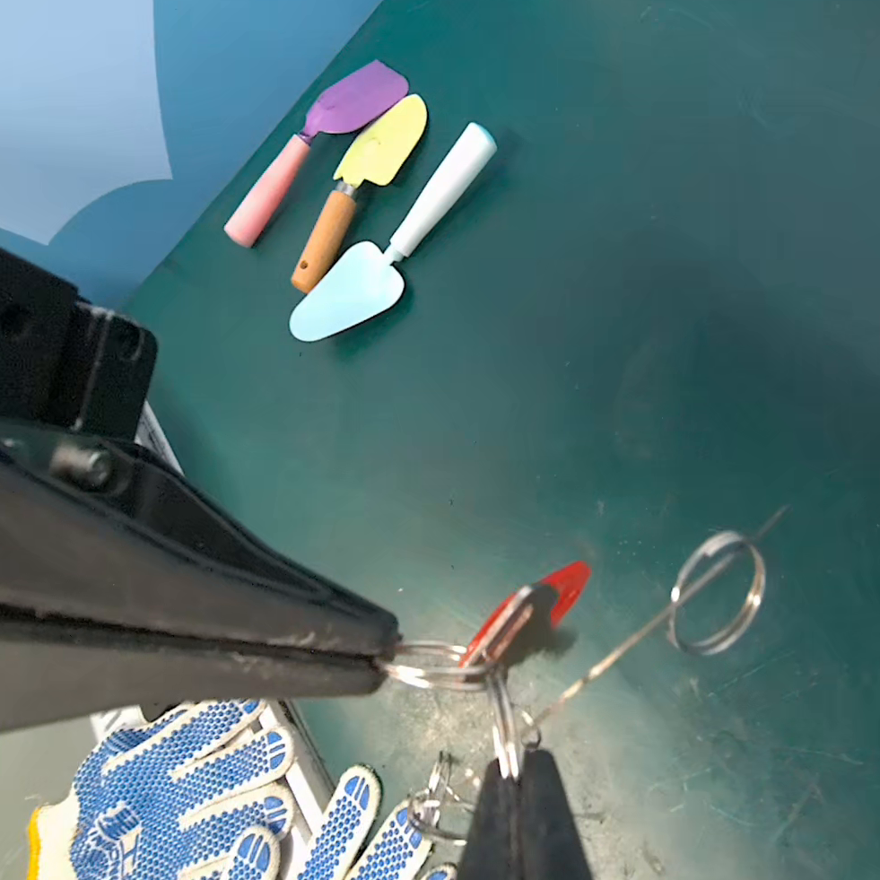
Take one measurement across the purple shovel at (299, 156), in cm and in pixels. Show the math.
Actual size: about 20.0 cm
Edges: (225, 229), (389, 69)
Size in the image = sqrt((389 - 225)^2 + (229 - 69)^2) = 229 px
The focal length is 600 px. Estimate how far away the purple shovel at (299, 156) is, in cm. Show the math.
Distance = focal length * actual size / size in the image = 600 * 20.0 / 229 = 52.4 cm
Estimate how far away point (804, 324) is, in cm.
33.5
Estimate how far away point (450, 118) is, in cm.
50.2
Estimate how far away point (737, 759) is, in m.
0.284
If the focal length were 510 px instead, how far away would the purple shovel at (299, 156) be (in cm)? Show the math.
Distance = focal length * actual size / size in the image = 510 * 20.0 / 229 = 44.5 cm
